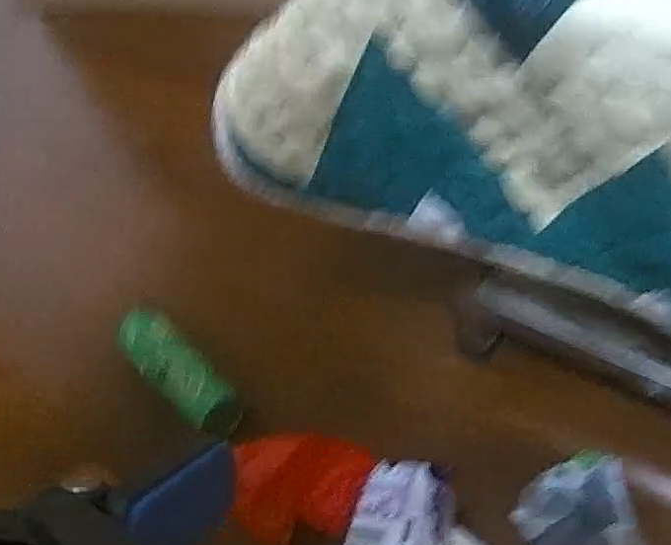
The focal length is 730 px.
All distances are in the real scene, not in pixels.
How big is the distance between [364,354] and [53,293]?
1.195 feet

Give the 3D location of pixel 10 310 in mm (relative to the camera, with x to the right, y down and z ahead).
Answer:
(-369, 42, 771)

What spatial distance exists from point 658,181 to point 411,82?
4.92 inches

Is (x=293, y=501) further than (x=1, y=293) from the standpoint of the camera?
No

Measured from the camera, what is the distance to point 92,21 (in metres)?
1.092

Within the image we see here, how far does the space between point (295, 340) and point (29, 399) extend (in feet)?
0.946

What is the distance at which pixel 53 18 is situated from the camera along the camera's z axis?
3.742 feet

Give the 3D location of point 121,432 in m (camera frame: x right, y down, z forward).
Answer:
(-0.199, 0.144, 0.647)

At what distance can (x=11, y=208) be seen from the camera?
0.870 m

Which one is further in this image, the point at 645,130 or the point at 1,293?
the point at 1,293

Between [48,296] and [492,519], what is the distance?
0.520 meters

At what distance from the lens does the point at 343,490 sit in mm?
519

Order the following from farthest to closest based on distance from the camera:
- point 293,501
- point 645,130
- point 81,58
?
point 81,58 > point 293,501 > point 645,130

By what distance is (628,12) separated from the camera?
243mm

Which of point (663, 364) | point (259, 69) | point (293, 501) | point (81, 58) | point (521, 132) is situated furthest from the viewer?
point (81, 58)

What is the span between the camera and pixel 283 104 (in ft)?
1.246

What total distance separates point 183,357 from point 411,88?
0.371 meters

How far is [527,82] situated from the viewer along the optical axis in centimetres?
29.5

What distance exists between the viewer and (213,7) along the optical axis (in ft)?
3.288

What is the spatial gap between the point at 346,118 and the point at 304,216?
1.206 feet

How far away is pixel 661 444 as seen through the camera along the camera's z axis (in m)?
0.519

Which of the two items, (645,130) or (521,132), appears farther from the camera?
(521,132)

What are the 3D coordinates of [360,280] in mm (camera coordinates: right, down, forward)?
(23, 8, 679)
